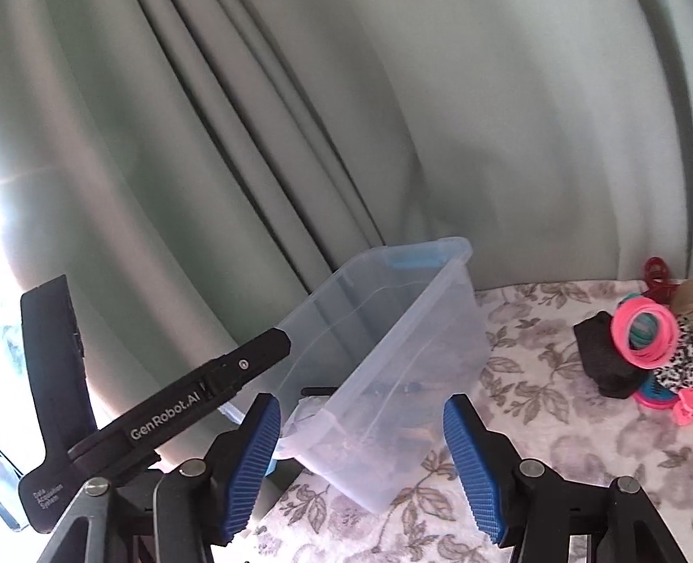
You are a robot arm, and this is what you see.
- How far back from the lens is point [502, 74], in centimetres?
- Around 31.2 centimetres
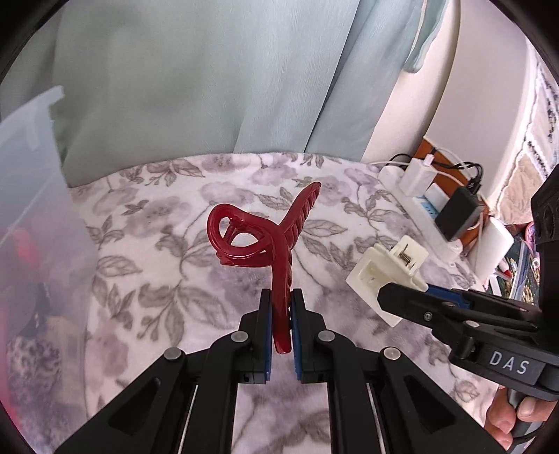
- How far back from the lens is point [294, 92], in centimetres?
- Around 21.5 centimetres
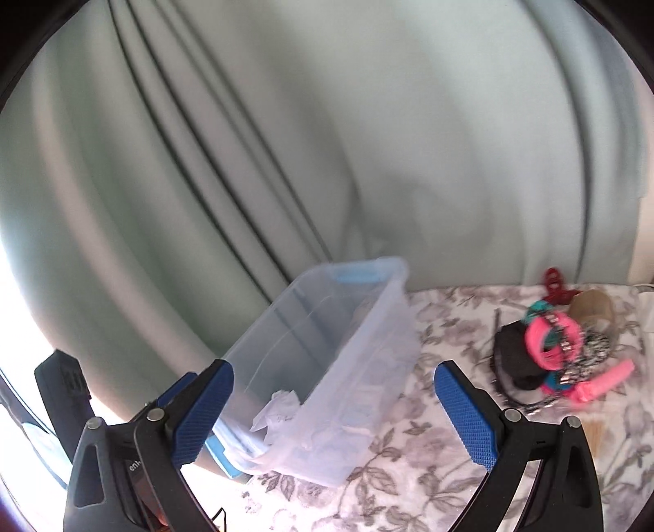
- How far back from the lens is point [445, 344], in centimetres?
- Around 36.9 centimetres
